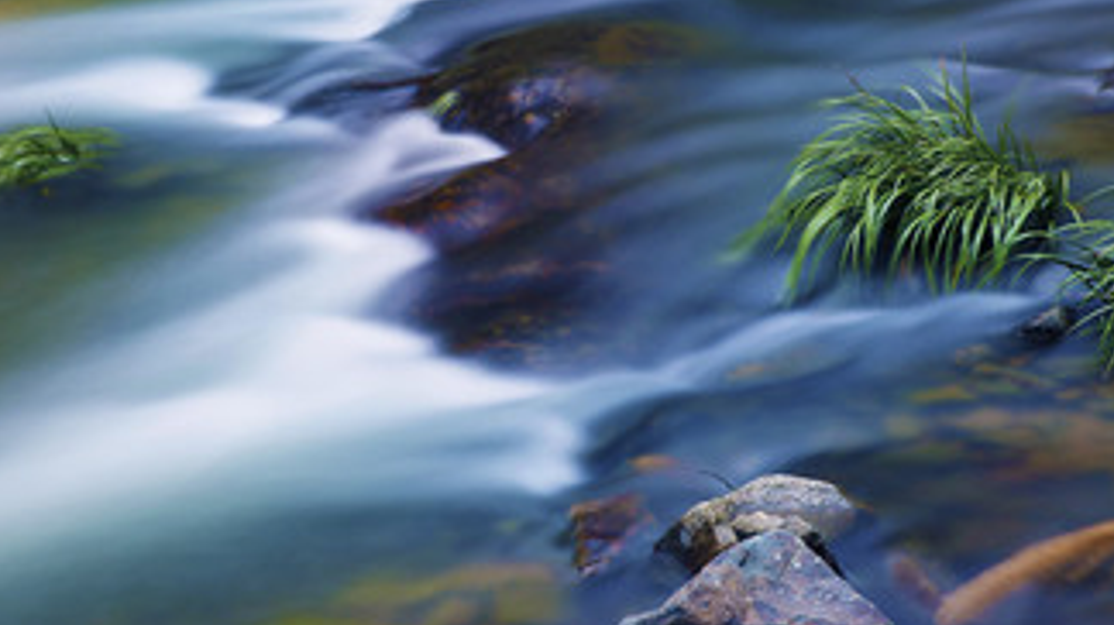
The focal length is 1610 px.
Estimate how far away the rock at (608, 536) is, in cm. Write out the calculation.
Edges: (593, 499), (593, 572)
Actual size ≈ 16.1 cm
Apparent size = 572 − 499 = 73 px
Depth = focal length × actual size ÷ apparent size = 1610 × 16.1 ÷ 73 = 355.1 cm
